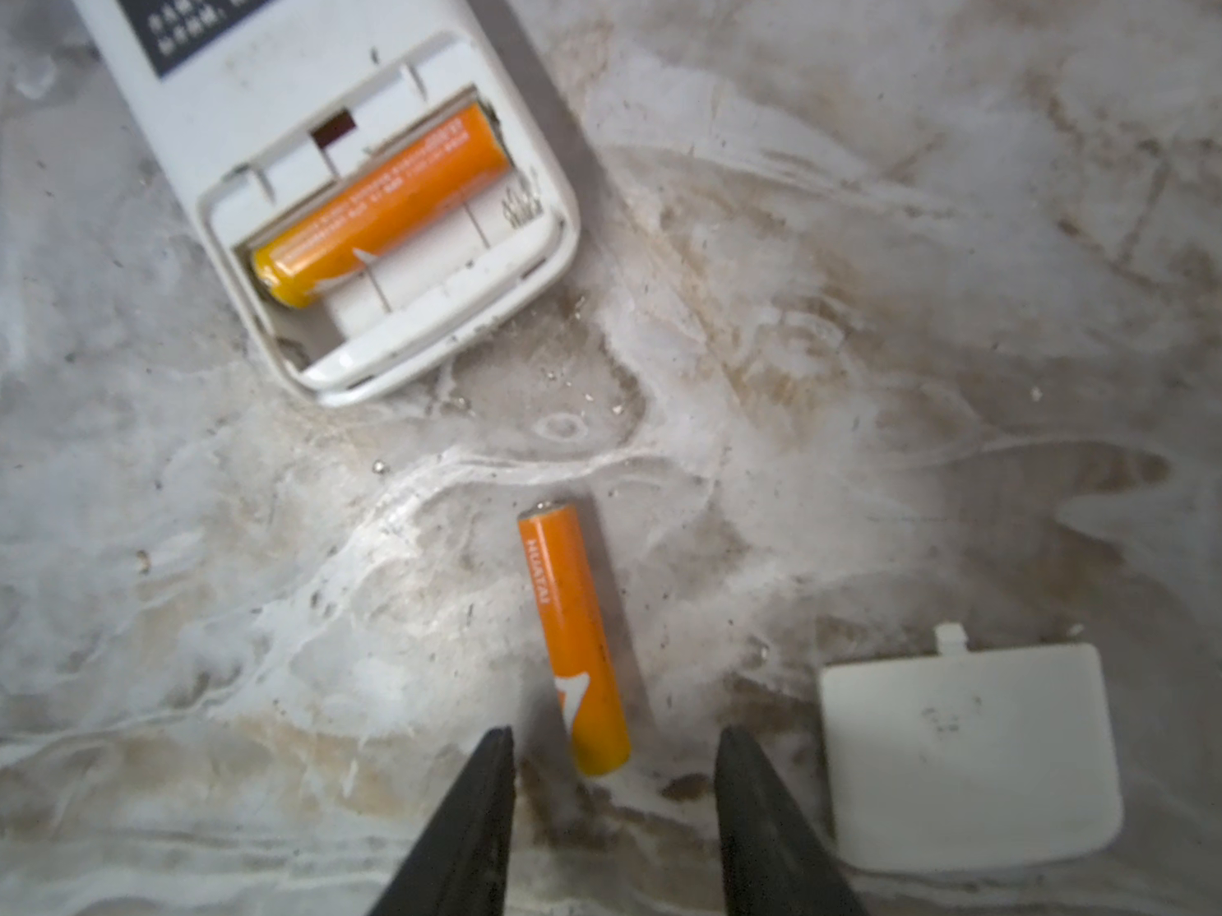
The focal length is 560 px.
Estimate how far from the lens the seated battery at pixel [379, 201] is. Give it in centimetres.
Roughly 8 centimetres.
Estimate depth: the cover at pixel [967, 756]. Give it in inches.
Roughly 4 inches.
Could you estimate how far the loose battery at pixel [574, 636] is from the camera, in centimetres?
Roughly 9 centimetres.
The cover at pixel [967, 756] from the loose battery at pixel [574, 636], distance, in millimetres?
Roughly 70 millimetres.
